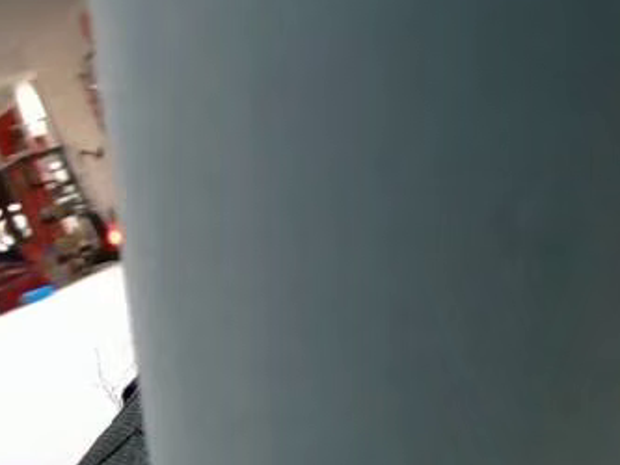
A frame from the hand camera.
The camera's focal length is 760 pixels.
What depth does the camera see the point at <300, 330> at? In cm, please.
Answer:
Approximately 4.6cm.
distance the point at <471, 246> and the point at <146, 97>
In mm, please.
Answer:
Approximately 21mm.
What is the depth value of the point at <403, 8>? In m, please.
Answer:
Approximately 0.038m.
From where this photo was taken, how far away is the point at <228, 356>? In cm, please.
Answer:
Approximately 4.9cm.
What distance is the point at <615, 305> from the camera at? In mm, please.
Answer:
Approximately 42mm.
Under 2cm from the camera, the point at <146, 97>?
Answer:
No.
